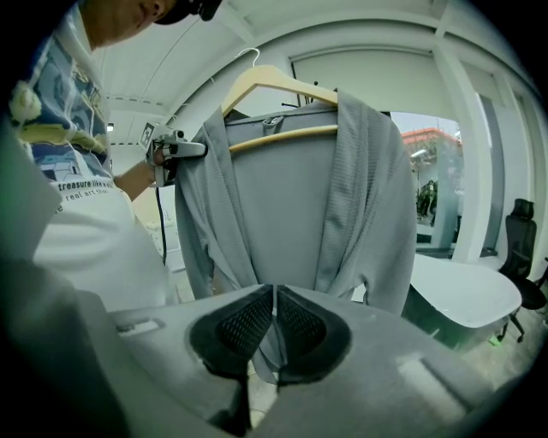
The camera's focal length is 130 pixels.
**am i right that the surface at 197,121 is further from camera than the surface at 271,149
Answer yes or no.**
Yes.

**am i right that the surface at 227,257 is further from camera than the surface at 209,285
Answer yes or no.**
No.

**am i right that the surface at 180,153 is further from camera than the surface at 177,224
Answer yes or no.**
No.

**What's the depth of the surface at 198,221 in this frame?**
Depth: 238mm.

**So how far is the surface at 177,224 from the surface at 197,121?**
Around 1918mm, point to point.

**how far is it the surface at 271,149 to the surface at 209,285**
About 361mm apart.

